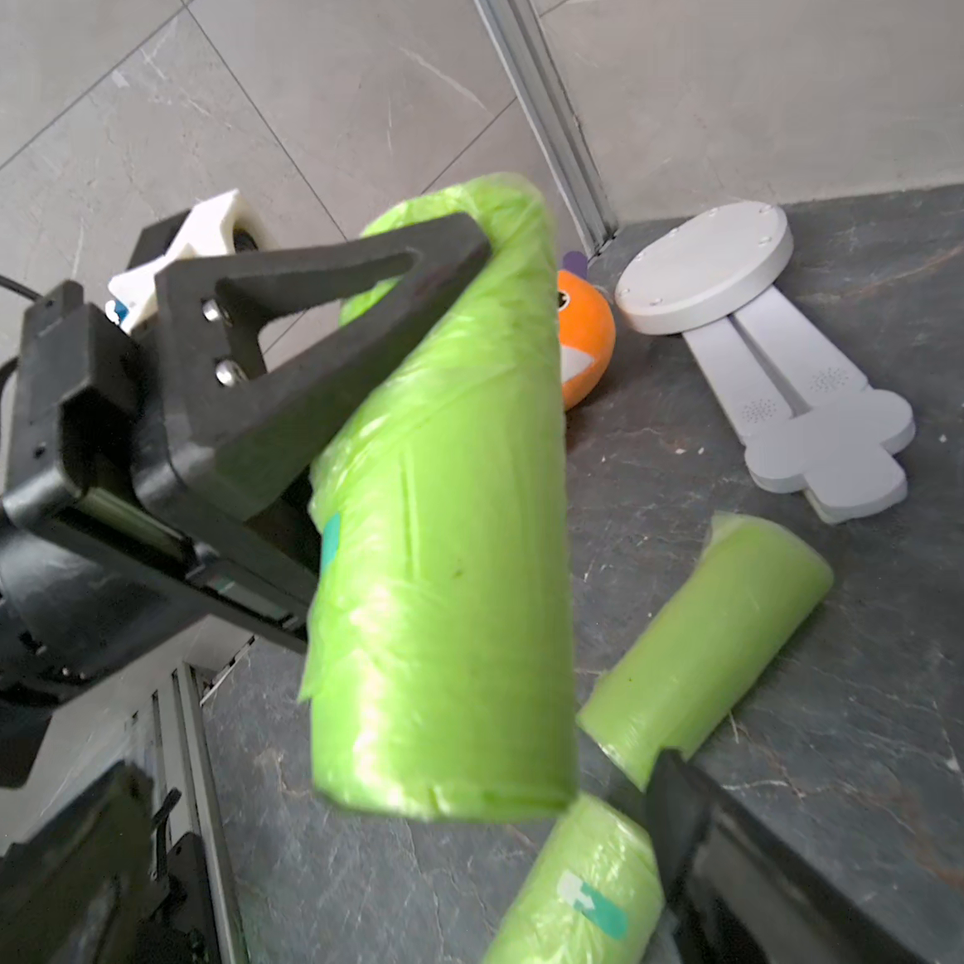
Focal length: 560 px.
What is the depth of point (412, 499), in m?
0.105
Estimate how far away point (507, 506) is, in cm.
10.5
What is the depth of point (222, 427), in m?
0.106
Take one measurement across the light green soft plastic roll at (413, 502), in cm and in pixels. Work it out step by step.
Actual size ≈ 5.2 cm
Edges: (310, 507), (564, 496)
Size in the image = √((564 − 310)² + (507 − 496)²) = 254 px
